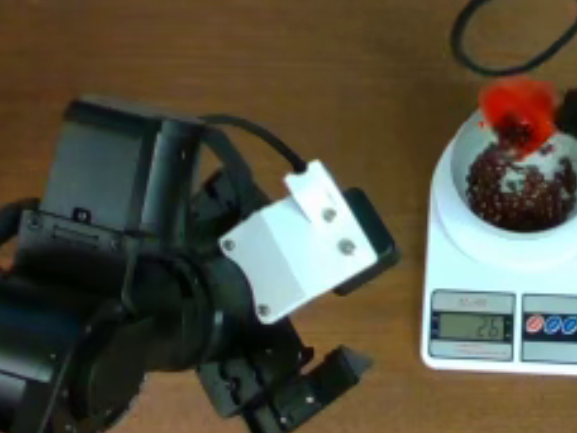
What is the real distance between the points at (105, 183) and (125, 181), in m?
0.009
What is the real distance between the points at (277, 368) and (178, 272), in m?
0.071
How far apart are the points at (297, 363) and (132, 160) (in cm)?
14.8
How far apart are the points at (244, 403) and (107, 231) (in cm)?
14.6
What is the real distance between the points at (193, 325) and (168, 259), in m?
0.035
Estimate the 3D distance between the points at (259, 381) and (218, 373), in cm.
2.7
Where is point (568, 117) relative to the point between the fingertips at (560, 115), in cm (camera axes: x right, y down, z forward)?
0.4, 0.3, -1.3
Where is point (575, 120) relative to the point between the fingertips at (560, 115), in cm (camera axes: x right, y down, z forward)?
0.9, 0.4, -1.2
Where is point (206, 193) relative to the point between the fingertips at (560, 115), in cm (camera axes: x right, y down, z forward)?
-21.0, 5.6, -15.3
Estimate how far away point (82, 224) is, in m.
0.484
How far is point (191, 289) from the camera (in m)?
0.551
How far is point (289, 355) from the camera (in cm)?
57.8
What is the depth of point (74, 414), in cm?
44.4
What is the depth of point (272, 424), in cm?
60.8
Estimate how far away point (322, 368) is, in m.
0.600
